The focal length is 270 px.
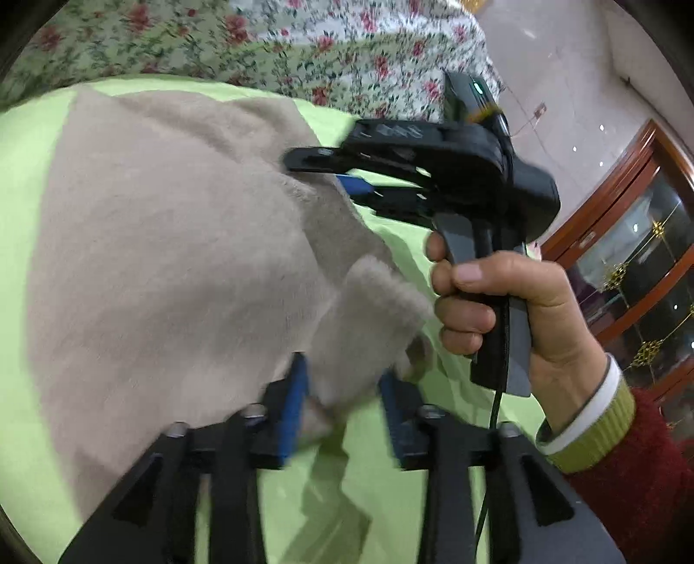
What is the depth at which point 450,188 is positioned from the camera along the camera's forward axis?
0.139 m

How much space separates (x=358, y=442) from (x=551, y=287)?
0.143 metres

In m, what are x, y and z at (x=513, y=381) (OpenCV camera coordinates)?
(0.099, 0.051, 0.126)

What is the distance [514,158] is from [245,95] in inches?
13.26

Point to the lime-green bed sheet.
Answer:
[26,174]

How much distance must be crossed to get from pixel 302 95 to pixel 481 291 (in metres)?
0.406

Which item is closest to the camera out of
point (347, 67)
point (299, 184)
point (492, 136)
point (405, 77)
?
point (492, 136)

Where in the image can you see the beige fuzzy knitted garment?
(174,260)

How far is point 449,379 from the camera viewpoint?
207mm

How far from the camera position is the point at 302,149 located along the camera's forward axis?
0.166m

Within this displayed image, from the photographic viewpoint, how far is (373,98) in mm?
404

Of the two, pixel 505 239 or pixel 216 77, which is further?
pixel 216 77

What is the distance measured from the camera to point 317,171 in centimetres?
16.7

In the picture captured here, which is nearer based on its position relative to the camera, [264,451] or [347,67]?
[264,451]

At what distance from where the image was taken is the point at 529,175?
0.106m

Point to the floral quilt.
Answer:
(269, 48)

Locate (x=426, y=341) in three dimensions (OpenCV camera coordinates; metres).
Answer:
(0.069, 0.041, 0.213)

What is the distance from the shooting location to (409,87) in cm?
41.8

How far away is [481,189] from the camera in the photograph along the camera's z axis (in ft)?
0.394
